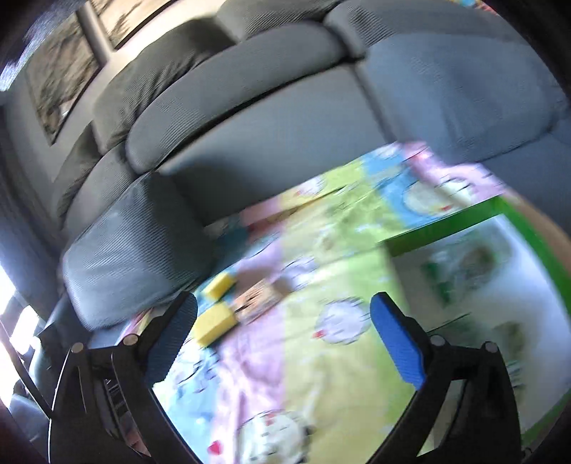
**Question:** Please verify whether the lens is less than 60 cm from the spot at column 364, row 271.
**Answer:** Yes

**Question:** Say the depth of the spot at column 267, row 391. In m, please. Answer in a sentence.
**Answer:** The spot at column 267, row 391 has a depth from the camera of 0.227 m.

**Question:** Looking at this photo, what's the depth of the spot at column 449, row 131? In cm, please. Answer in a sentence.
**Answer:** Looking through the camera, the spot at column 449, row 131 is about 30.3 cm away.

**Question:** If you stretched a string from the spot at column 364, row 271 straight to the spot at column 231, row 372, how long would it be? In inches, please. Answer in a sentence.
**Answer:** In the real scene, the spot at column 364, row 271 and the spot at column 231, row 372 are separated by 9.9 in, point to point.

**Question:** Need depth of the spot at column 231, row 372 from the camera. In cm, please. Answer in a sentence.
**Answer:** The distance between the lens and the spot at column 231, row 372 is 27.5 cm.

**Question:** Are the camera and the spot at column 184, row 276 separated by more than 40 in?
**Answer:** No

